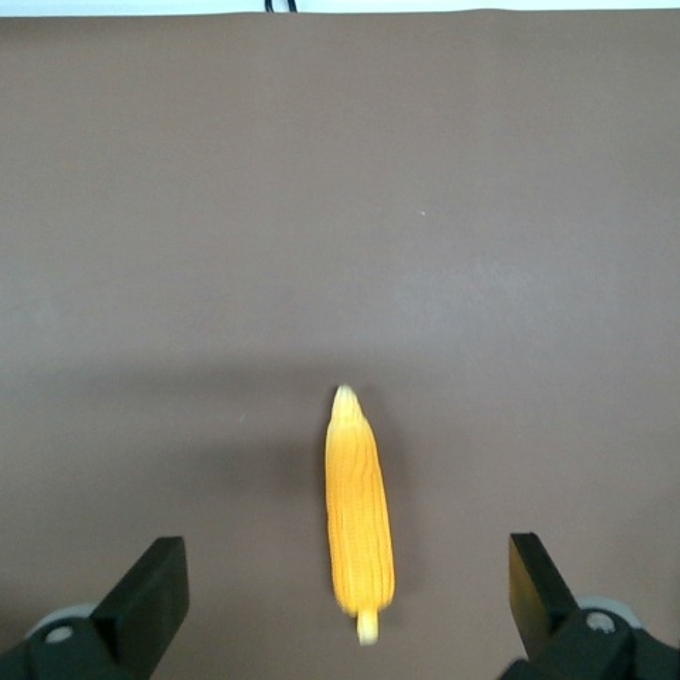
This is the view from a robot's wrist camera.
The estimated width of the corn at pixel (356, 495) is 4.7 centimeters.
